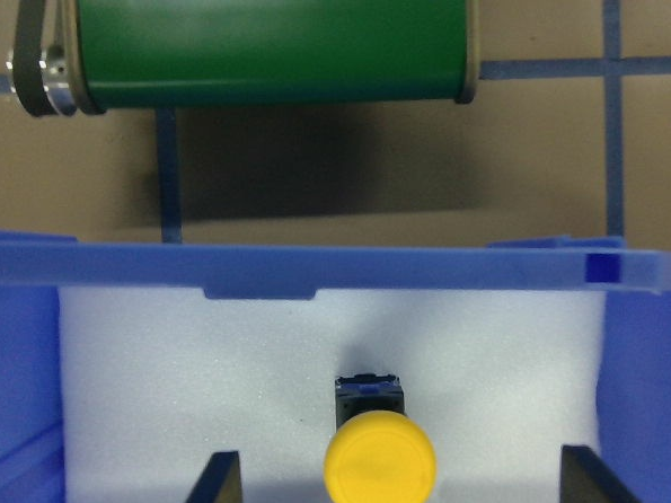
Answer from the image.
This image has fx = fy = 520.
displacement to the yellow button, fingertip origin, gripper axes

Relative to the jaws and in their own frame, the yellow button is 0.4 cm left, 1.6 cm down and 3.2 cm forward.

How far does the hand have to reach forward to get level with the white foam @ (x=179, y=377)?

Ignoring sideways offset, the white foam is ahead of the fingertips along the gripper's pointing direction by 9.4 cm.

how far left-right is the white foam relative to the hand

For the fingers to line up with the white foam, the hand should shift 10.0 cm left.

